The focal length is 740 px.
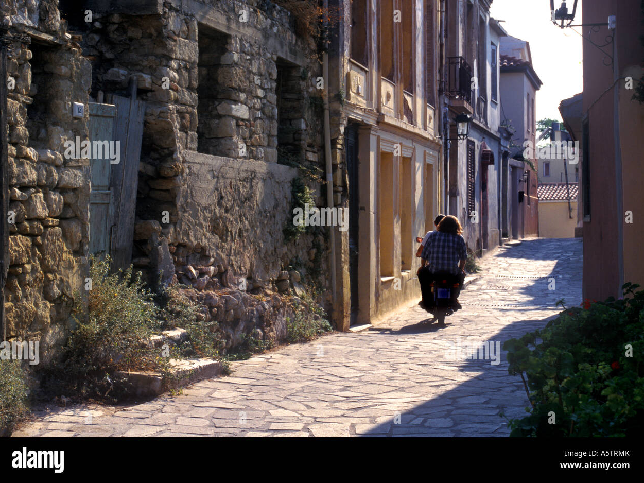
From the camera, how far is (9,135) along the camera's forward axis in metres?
5.04

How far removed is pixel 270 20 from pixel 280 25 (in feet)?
1.09

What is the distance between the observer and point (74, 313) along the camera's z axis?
571 centimetres

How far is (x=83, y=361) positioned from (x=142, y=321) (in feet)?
2.04

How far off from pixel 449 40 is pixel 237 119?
11698mm

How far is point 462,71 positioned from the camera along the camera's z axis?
1755cm

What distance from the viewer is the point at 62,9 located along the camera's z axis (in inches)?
273

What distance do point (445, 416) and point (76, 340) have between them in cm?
282

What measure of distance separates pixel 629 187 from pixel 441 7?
10.2 meters

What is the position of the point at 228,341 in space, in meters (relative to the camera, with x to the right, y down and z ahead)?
(-0.96, 1.02, 7.60)

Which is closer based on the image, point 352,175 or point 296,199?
point 296,199

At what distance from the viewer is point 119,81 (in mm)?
6774

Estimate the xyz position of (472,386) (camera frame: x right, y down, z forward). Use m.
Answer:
(1.29, 1.25, 6.39)

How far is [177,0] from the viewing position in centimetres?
705

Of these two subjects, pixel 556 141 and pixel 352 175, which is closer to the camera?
pixel 352 175

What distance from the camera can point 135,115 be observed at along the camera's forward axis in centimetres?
670

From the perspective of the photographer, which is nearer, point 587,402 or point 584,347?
point 587,402

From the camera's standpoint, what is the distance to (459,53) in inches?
738

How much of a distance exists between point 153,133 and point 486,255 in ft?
56.3

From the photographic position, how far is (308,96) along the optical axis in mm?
9812

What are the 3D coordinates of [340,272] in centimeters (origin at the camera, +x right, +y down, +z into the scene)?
(25, 43, 1047)

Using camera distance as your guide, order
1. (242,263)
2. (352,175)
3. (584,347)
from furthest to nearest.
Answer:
(352,175), (242,263), (584,347)

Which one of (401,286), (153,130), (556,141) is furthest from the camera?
(556,141)
